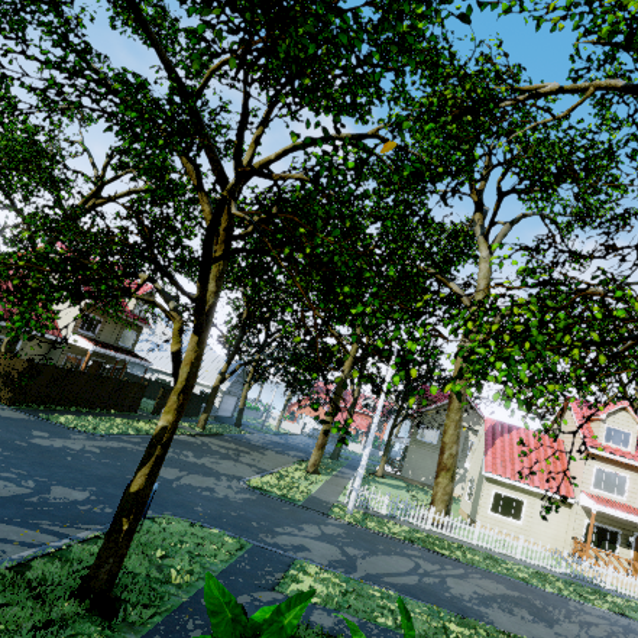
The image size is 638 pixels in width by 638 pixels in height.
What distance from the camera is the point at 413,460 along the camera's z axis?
44100mm

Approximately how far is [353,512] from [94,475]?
36.8 feet

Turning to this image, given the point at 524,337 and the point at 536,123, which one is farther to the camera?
the point at 536,123

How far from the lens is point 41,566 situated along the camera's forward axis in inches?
330

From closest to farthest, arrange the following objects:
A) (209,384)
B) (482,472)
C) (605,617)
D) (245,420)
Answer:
(605,617) → (482,472) → (209,384) → (245,420)

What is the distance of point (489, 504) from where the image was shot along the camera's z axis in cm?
2637

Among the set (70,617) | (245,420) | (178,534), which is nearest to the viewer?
(70,617)

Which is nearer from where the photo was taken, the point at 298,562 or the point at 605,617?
the point at 298,562

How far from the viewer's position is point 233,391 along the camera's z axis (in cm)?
5212

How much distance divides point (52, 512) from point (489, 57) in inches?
555

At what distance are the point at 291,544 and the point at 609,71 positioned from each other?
921 inches

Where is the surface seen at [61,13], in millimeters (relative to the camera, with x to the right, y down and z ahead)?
(-4666, -5625, 8934)

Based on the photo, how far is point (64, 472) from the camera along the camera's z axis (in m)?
15.0

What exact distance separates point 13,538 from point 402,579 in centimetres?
1005

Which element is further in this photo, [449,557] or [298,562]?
[449,557]

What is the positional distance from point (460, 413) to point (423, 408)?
2045cm

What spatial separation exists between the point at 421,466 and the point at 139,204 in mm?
32969

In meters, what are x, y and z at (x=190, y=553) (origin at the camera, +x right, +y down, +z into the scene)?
(-2.89, 5.41, 11.22)

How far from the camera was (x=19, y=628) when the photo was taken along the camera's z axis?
6.76 metres

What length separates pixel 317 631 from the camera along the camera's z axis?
28.9 ft

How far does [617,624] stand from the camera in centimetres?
1570

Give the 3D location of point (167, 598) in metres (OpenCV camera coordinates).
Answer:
(-2.59, 4.88, 8.55)

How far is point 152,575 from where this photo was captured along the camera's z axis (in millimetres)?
9422
